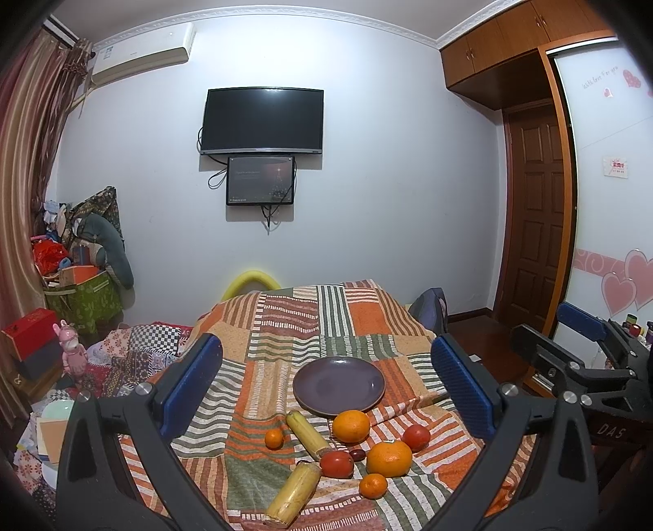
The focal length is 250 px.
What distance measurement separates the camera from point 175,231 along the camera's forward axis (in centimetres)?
132.9

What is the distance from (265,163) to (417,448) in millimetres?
1413

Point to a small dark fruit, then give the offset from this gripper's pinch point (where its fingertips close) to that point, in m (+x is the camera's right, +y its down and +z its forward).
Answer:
(357, 454), offset (0.046, 0.258, 0.169)

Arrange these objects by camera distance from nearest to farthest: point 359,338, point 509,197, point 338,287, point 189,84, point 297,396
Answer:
point 297,396 → point 359,338 → point 338,287 → point 189,84 → point 509,197

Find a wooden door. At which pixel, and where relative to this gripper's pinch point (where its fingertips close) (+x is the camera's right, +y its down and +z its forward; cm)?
(535,213), offset (171.1, -44.9, 137.8)

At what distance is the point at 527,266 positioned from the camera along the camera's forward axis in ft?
5.335

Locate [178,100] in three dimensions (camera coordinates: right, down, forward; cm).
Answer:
(-95.5, -104.2, 113.9)

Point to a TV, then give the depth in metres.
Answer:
[263, 121], 1.256 metres

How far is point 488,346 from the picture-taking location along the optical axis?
1.602 m

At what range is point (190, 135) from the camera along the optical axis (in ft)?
4.017

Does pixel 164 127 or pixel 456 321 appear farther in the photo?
pixel 456 321

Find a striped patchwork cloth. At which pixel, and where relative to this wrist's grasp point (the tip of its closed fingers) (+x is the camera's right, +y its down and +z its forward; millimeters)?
(294,323), offset (-97, 142, 591)

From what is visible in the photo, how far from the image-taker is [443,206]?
1.736 metres

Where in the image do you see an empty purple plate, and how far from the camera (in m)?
(339, 384), 0.490 m

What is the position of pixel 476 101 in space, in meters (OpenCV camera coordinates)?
(1.342, -1.452, 1.605)

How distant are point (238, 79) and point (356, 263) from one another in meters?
1.468

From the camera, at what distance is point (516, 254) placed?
5.719ft

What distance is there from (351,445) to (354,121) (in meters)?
1.663

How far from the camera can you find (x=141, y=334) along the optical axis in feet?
2.550

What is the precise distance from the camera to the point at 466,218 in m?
1.816

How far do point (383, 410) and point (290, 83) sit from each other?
171.4cm

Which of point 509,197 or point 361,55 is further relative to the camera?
point 509,197
